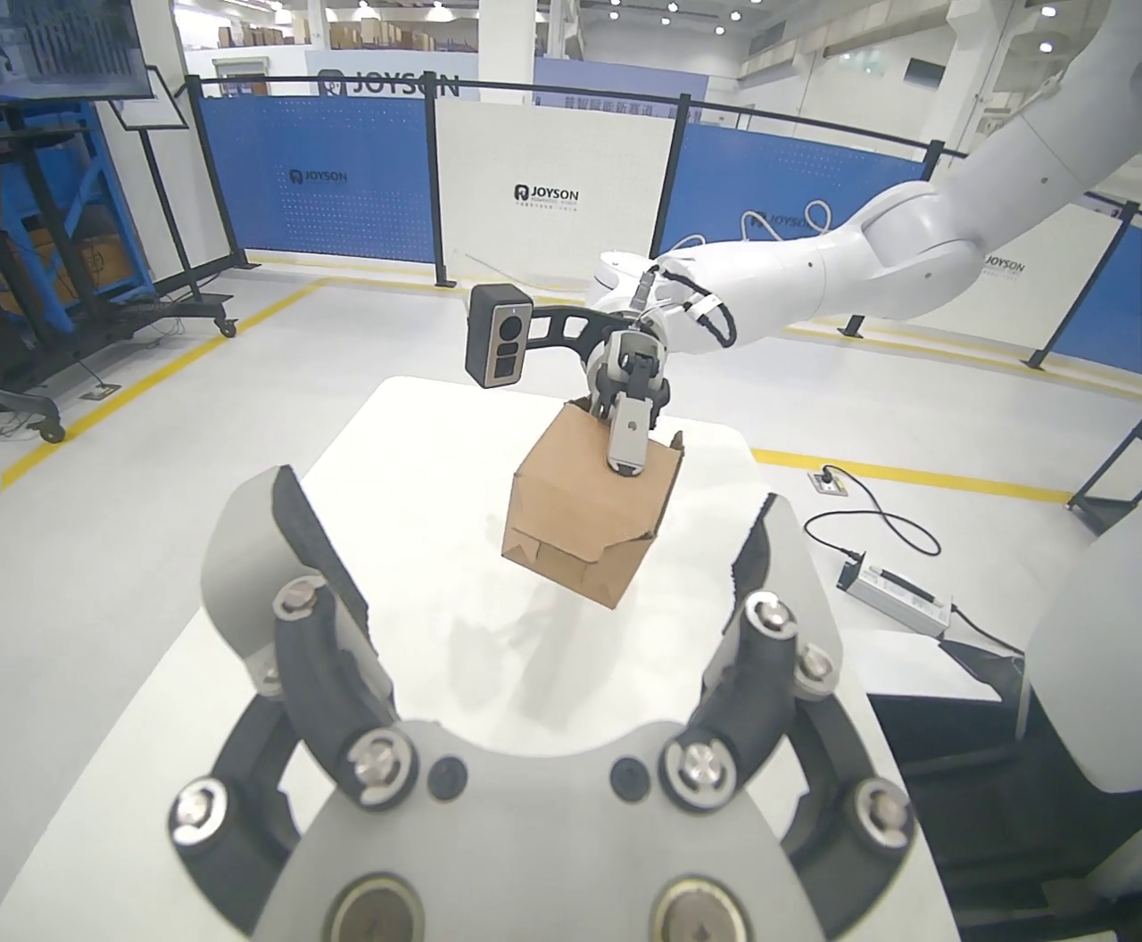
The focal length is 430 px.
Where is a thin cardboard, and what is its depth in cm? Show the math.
Pixel: (581, 524)
Opposite edges: (515, 475), (658, 525)
Size in the image = sqrt((658 - 515)^2 + (525 - 475)^2) = 151 px
Actual size: about 7.9 cm
Depth = focal length * actual size / size in the image = 430 * 7.9 / 151 = 22.5 cm
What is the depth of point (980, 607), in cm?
120.3
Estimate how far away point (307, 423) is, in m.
1.642
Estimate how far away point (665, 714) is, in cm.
33.9
